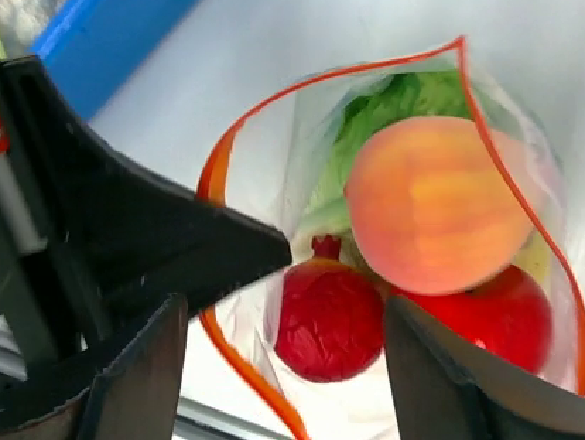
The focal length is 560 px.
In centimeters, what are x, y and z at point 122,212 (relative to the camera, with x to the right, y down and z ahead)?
(-5.6, -0.2, 18.3)

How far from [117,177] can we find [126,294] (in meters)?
0.042

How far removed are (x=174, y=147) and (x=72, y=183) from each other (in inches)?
12.18

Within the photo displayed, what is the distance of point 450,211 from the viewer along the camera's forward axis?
230 millimetres

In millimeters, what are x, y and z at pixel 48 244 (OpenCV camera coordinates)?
(-71, 7, 160)

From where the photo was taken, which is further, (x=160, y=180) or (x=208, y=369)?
(x=208, y=369)

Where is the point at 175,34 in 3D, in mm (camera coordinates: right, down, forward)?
(-98, -155, 467)

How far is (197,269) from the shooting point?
204mm

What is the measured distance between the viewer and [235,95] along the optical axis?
0.446 meters

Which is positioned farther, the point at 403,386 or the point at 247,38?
the point at 247,38

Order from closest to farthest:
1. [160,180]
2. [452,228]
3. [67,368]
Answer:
[67,368], [160,180], [452,228]

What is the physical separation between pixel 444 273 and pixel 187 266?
109mm

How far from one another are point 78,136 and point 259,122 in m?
0.283

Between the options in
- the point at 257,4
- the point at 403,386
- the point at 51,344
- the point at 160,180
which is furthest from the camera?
the point at 257,4

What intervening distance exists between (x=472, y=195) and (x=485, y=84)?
0.160m

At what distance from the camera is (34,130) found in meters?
0.156

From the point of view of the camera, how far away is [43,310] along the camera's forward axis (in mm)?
162

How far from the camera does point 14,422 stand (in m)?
0.067

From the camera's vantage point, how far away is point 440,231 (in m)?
0.231

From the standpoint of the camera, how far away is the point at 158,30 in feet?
1.480

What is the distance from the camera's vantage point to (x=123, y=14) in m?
0.393

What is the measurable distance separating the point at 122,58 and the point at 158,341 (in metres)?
0.379

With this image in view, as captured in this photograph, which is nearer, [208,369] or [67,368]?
[67,368]
